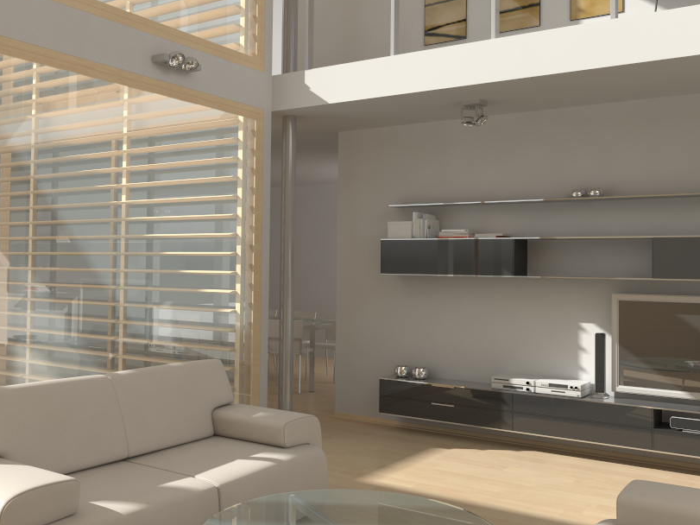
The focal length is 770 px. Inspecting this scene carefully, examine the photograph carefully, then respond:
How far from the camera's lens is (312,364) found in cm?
865

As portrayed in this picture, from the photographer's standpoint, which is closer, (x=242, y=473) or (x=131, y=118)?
(x=242, y=473)

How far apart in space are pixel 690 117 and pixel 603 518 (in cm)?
295

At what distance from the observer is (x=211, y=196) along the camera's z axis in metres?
5.72

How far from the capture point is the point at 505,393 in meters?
6.07

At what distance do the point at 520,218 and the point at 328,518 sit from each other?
373 cm

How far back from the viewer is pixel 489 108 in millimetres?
6173

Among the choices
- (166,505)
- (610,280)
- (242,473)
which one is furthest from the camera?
(610,280)

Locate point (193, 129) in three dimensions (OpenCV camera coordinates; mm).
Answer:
(-1147, -972, 5550)

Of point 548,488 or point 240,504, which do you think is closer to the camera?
point 240,504

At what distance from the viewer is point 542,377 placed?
6149 millimetres

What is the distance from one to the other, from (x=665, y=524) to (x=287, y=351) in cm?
397

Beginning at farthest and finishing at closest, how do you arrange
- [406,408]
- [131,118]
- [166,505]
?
[406,408] > [131,118] > [166,505]

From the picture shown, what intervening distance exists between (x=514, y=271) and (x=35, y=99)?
3687mm

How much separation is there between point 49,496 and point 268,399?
5.26 metres

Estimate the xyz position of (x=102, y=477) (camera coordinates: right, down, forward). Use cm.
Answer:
(-115, 99, 353)

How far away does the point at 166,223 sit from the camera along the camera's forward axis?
17.5 ft

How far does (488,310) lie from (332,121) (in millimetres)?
2126

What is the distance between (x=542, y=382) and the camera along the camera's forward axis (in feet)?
19.5

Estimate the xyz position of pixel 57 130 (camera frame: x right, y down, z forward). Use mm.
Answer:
(-1776, -799, 4554)

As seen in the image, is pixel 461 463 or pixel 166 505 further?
pixel 461 463

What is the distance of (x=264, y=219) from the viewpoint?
20.5ft

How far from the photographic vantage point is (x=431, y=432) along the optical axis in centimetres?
667
